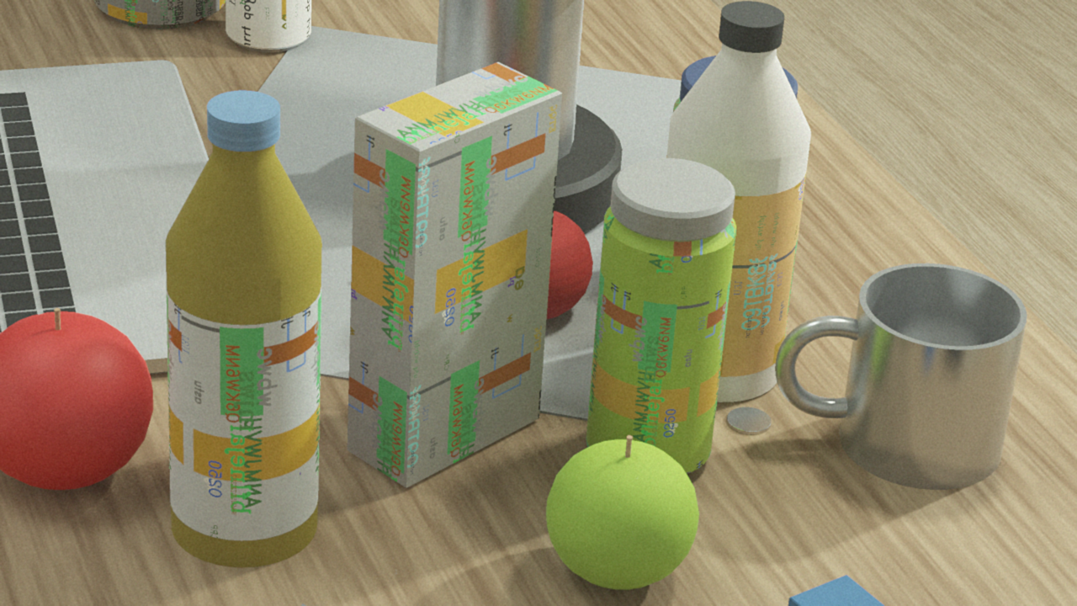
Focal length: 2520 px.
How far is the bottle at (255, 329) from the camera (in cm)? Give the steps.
True size ≈ 6.5 cm
Opposite edges: (167, 329), (320, 329)
Apparent size = 320 − 167 = 153 px
Distance = focal length × true size / apparent size = 2520 × 6.5 / 153 = 107.1 cm
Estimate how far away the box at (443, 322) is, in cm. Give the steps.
True size ≈ 18.8 cm
Opposite edges: (433, 473), (460, 77)
Apparent size = √((460 − 433)² + (473 − 77)²) = 397 px
Distance = focal length × true size / apparent size = 2520 × 18.8 / 397 = 119.3 cm
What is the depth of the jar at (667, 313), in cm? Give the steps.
True size ≈ 5.9 cm
Opposite edges: (597, 306), (725, 320)
Apparent size = √((725 − 597)² + (320 − 306)²) = 129 px
Distance = focal length × true size / apparent size = 2520 × 5.9 / 129 = 115.3 cm
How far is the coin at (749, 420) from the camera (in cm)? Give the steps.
True size ≈ 2.2 cm
Opposite edges: (727, 420), (771, 420)
Apparent size = 771 − 727 = 44 px
Distance = focal length × true size / apparent size = 2520 × 2.2 / 44 = 126.0 cm
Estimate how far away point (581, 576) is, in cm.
110.5
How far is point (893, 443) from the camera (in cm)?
119.4
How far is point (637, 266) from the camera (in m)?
1.127
